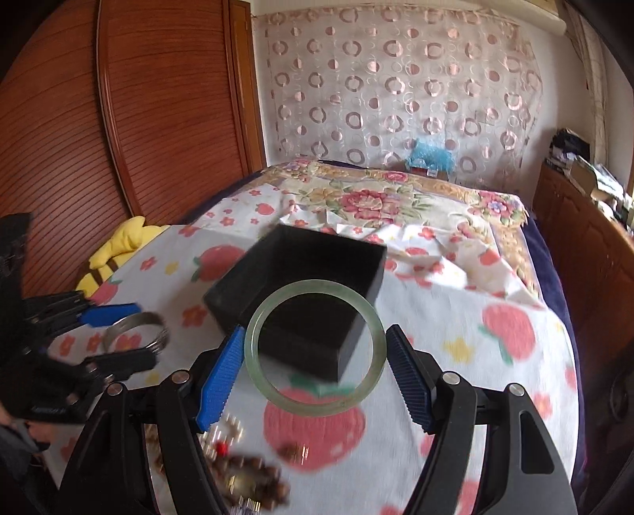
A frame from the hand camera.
Farther one, the spot at (502, 365) or the spot at (519, 252)? The spot at (519, 252).
Farther one, the spot at (405, 145) or the spot at (214, 279)? The spot at (405, 145).
Farther one, the spot at (422, 248) or the spot at (468, 223)? The spot at (468, 223).
